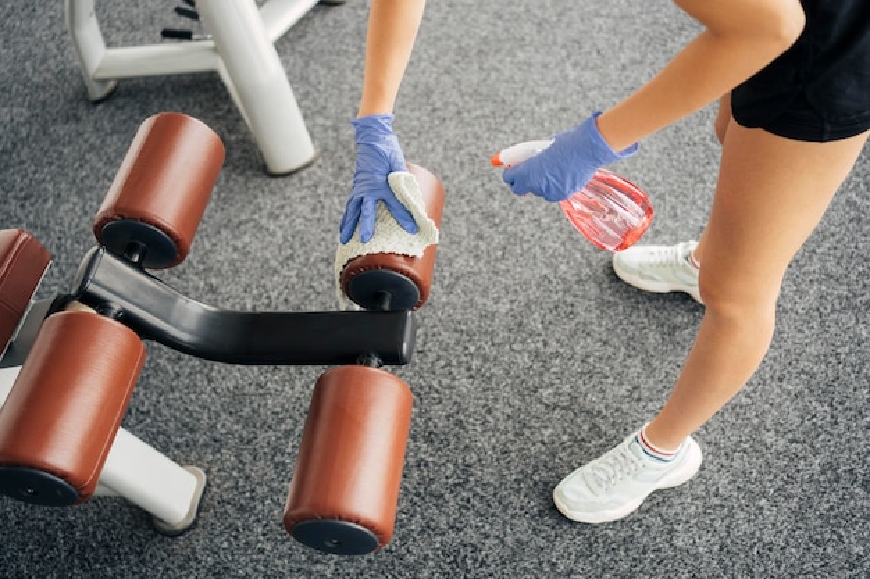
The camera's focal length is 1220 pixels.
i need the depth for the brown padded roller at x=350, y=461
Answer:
1.25 m
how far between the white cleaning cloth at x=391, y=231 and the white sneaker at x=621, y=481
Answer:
0.59 m
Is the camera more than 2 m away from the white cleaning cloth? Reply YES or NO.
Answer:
NO
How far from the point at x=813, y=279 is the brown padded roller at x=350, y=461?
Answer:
1.07 m
